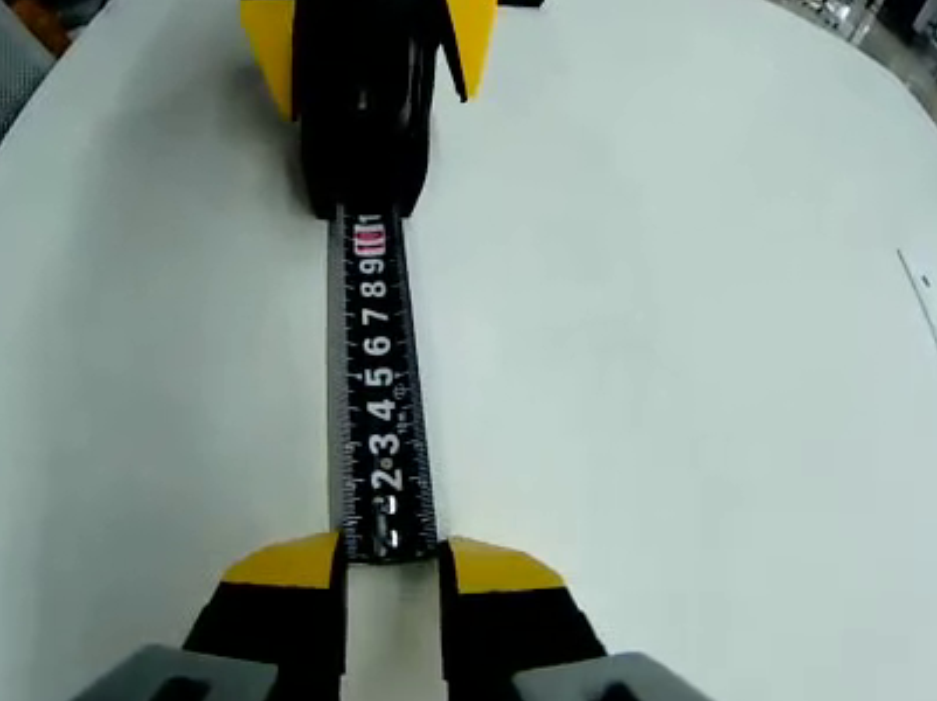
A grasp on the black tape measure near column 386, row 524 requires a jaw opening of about 2.3 cm.
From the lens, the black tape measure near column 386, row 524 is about 11.7 cm away.
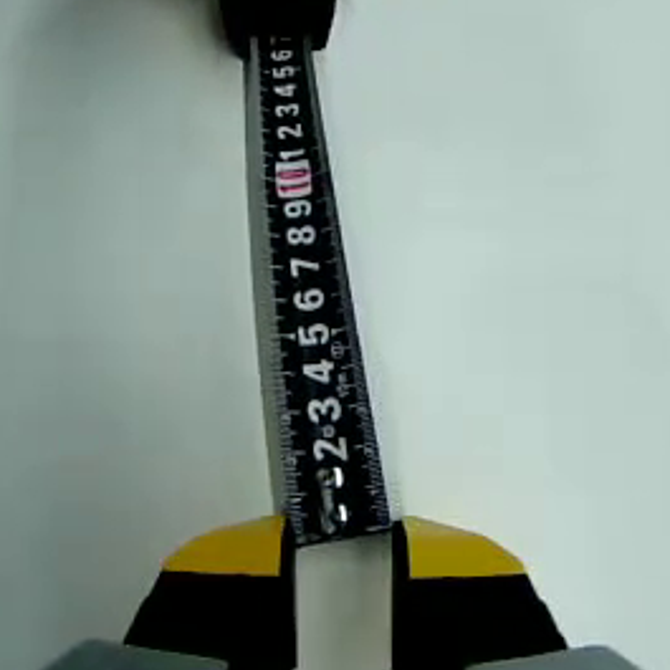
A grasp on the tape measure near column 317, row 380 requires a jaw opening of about 2.3 cm.
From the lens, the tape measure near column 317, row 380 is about 13.2 cm away.
